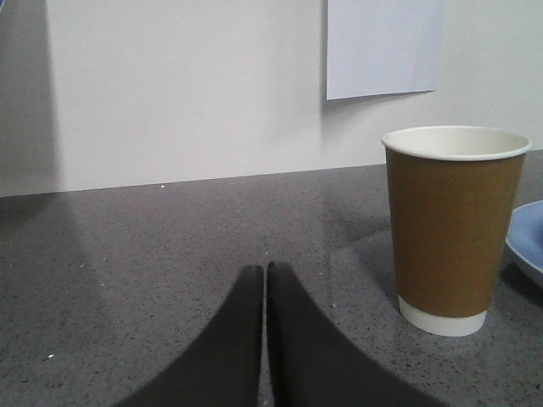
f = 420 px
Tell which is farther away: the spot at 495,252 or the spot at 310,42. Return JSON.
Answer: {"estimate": "spot at 310,42"}
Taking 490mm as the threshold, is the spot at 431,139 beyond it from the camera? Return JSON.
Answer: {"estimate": false}
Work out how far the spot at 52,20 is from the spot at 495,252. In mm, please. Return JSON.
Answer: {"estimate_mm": 607}
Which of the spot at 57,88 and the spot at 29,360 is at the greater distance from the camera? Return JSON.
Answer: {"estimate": "spot at 57,88"}
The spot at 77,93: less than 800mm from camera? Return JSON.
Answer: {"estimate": true}
